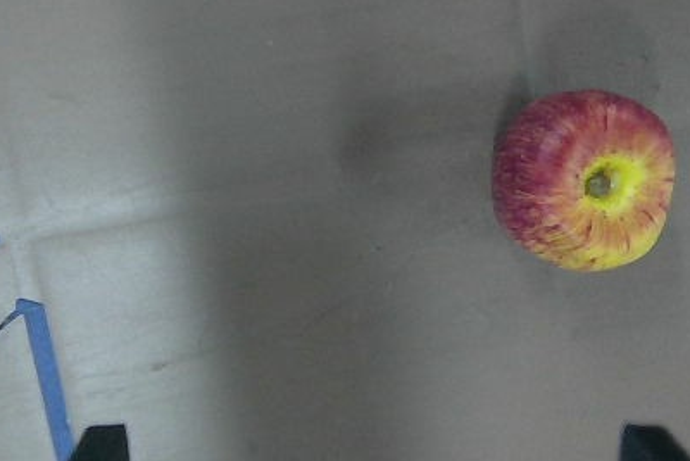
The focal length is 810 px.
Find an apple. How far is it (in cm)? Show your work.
Location: (583, 159)
Endpoints: (492, 180), (673, 180)
Span in pixels = 673 - 492 = 181 px
Physical span ~ 5.8 cm
Distance = focal length * physical span / span in pixels = 810 * 5.8 / 181 = 26.0 cm
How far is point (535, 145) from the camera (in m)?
0.262
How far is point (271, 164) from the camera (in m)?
0.326
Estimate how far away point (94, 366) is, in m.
0.344
